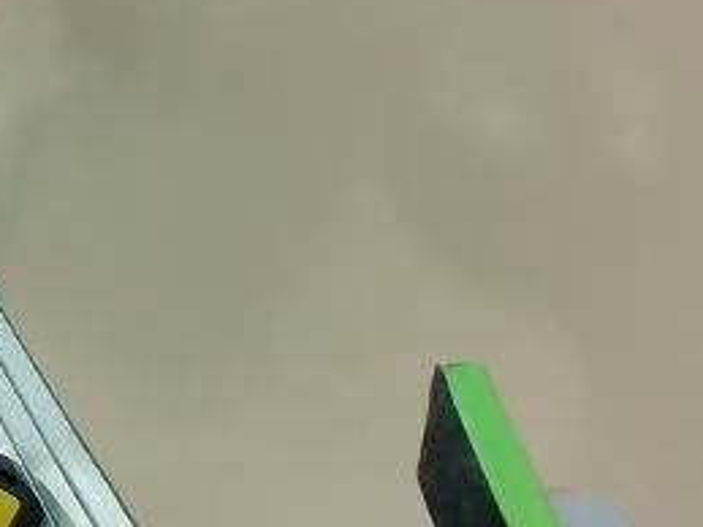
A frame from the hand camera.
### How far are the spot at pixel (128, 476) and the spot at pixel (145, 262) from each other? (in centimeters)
I'd say 9.1 cm.

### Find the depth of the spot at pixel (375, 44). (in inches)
Its depth is about 13.7 in.

